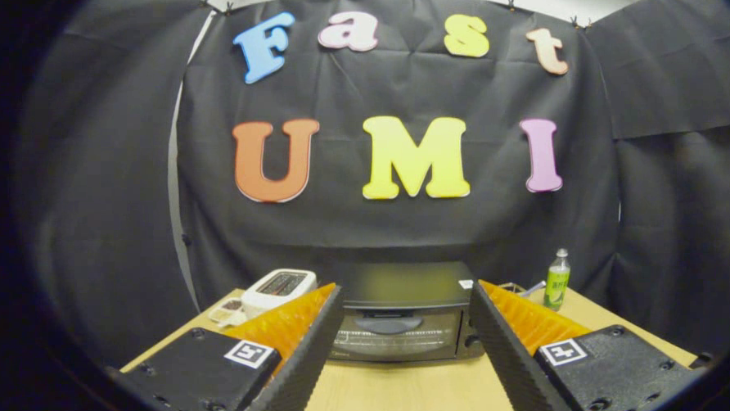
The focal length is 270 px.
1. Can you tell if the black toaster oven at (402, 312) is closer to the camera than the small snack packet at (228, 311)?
Yes.
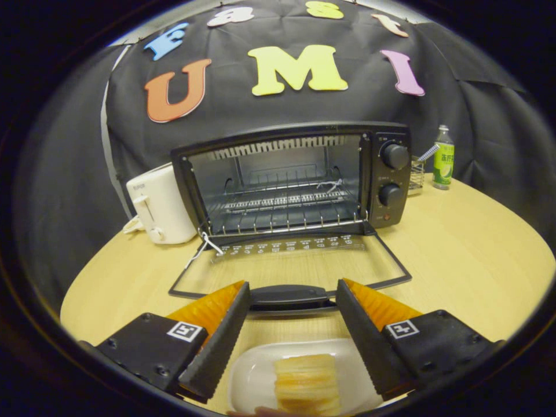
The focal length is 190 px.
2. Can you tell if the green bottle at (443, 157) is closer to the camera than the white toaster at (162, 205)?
No.
